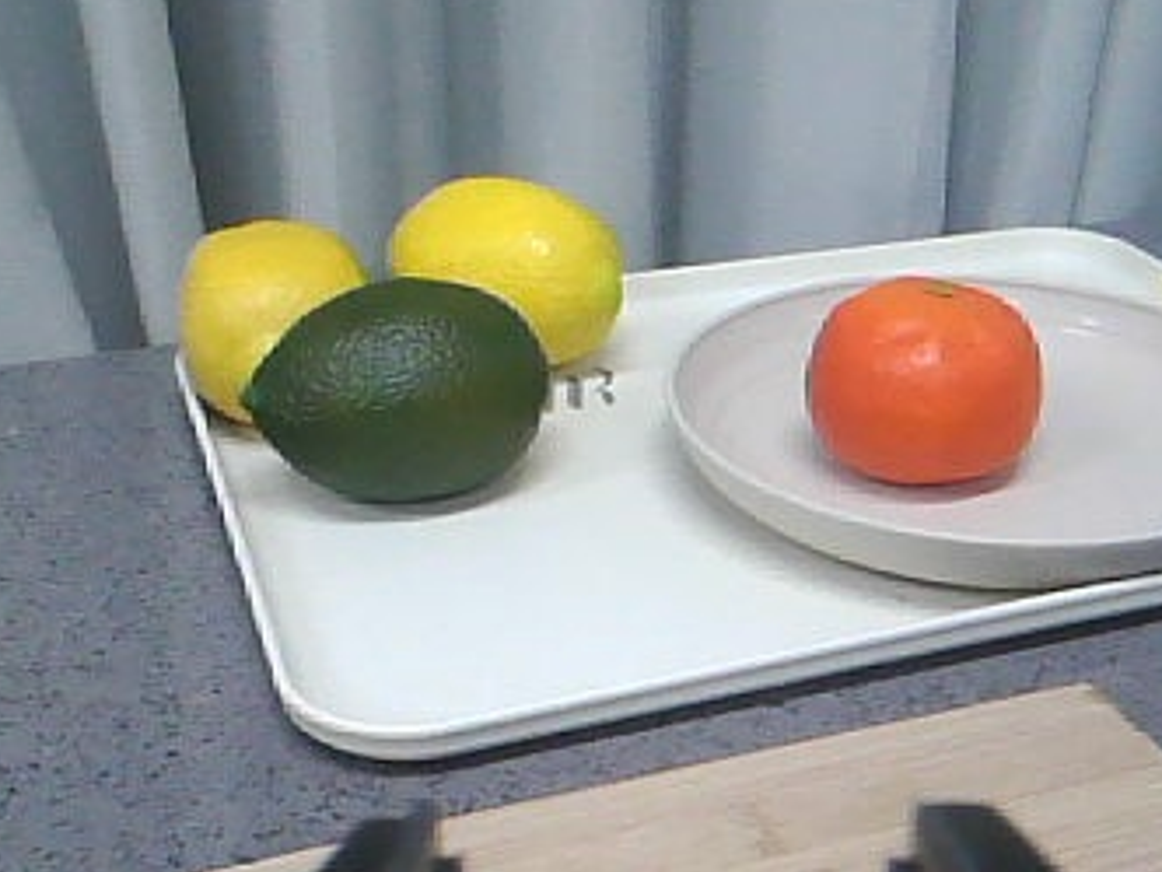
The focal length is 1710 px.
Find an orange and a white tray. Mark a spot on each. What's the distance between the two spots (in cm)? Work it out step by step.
Orange: pixel (925, 376), depth ≈ 48.6 cm
White tray: pixel (589, 593), depth ≈ 46.7 cm
Offset in the image plane ≈ 11.2 cm
Depth offset = 48.6 − 46.7 = 1.9 cm
Straight-line distance = √(offset in the image plane² + depth offset²) = √(11.2² + 1.9²) = 11.4 cm
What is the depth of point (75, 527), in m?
0.500
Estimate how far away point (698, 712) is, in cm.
42.1
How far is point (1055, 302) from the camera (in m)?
0.618
